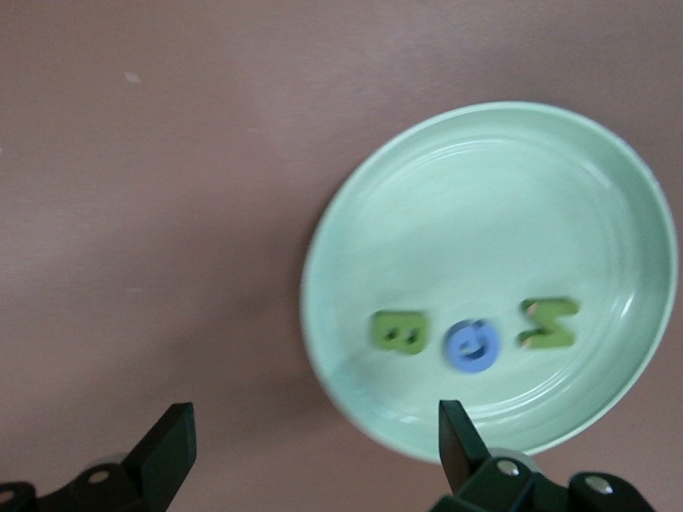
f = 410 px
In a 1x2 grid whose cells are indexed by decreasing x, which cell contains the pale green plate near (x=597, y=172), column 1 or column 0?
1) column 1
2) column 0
2
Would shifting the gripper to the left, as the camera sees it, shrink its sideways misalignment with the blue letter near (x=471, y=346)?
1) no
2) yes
1
